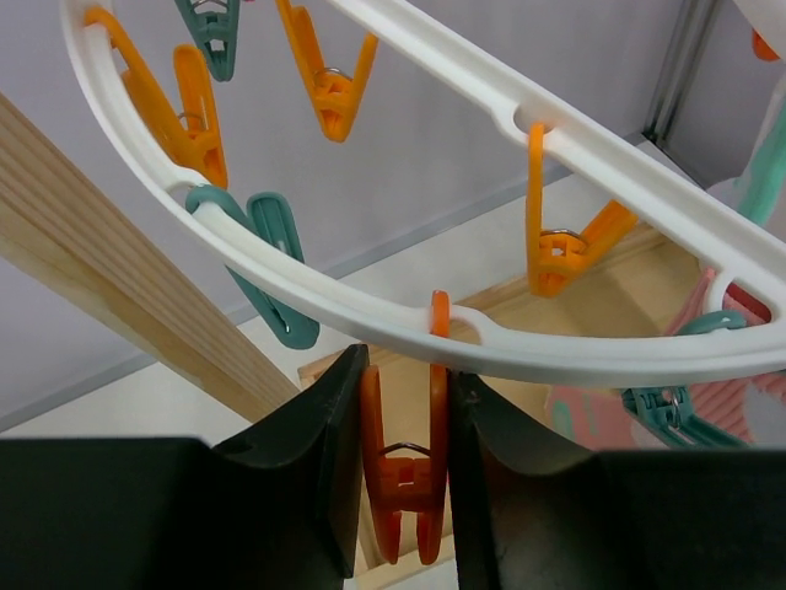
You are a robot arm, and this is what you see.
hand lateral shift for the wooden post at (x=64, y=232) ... left by 0.11 m
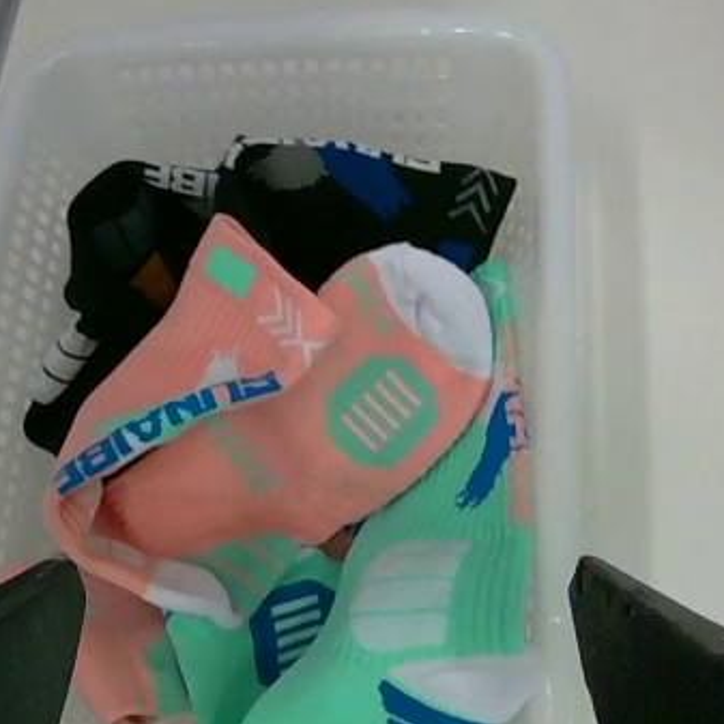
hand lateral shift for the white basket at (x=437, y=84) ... right by 0.06 m
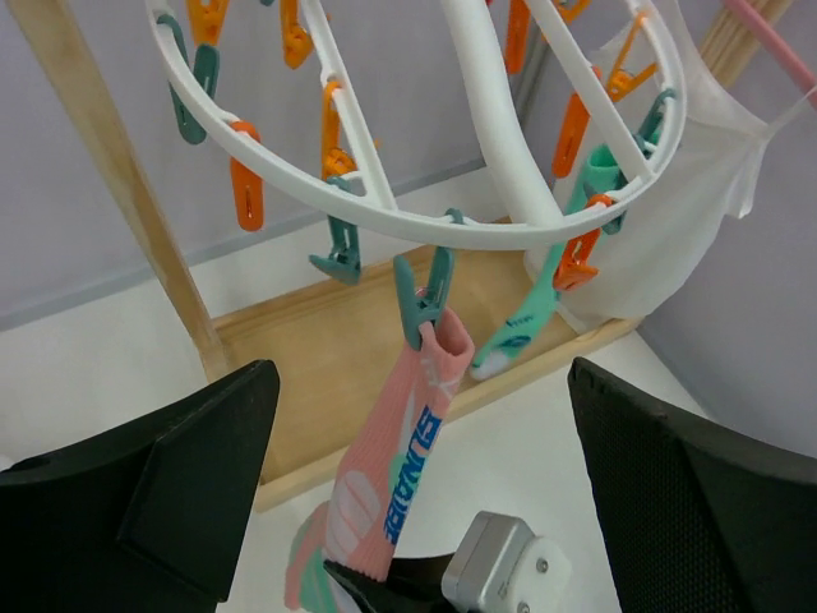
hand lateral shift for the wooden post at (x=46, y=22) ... left by 0.14 m
